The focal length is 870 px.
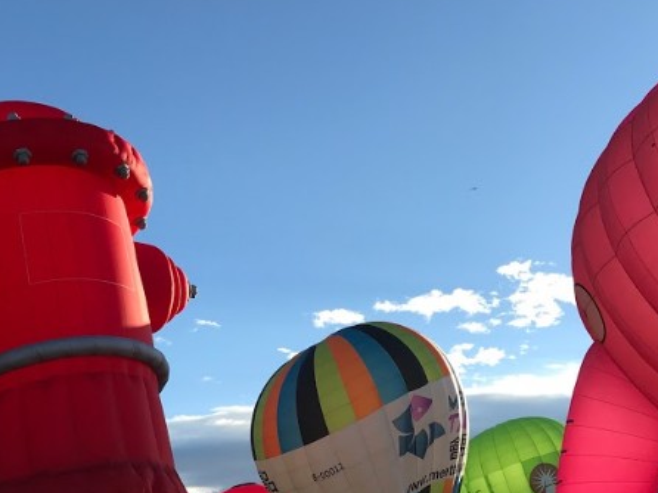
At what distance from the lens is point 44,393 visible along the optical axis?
9.16 meters

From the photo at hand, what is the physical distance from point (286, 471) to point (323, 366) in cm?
316

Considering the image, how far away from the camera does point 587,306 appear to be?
38.3ft

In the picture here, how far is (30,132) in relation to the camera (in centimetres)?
1022

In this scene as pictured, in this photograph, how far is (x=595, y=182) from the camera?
11273 millimetres

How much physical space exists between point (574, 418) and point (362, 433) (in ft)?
29.6

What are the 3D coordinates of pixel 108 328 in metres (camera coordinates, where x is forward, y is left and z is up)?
(9.83, 2.54, -0.94)

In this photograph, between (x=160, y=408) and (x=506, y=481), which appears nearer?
(x=160, y=408)

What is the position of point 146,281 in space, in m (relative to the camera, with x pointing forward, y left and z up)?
(11.62, 2.47, -0.47)

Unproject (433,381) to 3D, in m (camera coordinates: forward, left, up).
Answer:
(23.15, -2.76, -3.61)

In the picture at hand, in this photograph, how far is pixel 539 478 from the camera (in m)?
28.2

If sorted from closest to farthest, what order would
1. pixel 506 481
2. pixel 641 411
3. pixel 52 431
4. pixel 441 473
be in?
pixel 52 431
pixel 641 411
pixel 441 473
pixel 506 481

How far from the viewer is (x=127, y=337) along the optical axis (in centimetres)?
995

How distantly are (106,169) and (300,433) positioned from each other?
14391 mm

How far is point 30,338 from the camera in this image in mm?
9352

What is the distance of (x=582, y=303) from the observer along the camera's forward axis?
38.9 feet

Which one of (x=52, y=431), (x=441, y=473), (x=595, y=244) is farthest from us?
(x=441, y=473)

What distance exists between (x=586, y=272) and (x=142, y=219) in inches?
230

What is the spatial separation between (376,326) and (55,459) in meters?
16.9

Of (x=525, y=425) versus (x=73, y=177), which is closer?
(x=73, y=177)

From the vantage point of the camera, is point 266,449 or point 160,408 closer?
point 160,408

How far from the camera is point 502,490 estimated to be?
28881mm

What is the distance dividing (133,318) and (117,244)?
97cm
